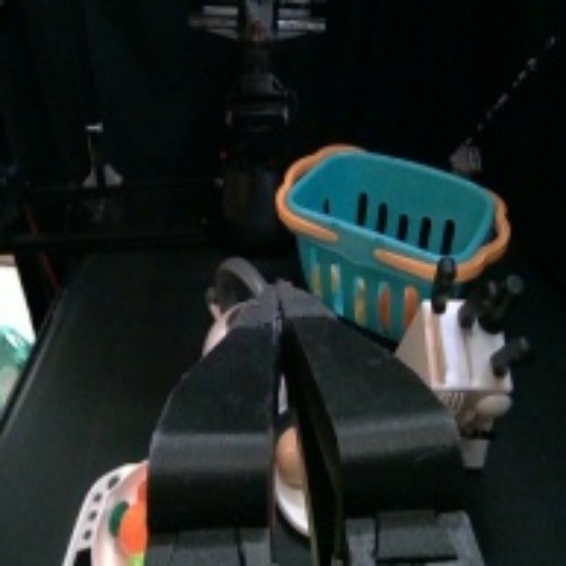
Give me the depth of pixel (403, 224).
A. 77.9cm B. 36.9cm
A

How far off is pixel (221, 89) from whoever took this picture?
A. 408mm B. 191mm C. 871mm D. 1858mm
C

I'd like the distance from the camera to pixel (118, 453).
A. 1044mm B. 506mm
B

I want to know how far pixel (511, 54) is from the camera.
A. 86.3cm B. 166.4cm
A

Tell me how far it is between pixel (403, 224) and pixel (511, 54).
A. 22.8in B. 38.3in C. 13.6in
C

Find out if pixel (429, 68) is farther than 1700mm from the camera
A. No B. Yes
A

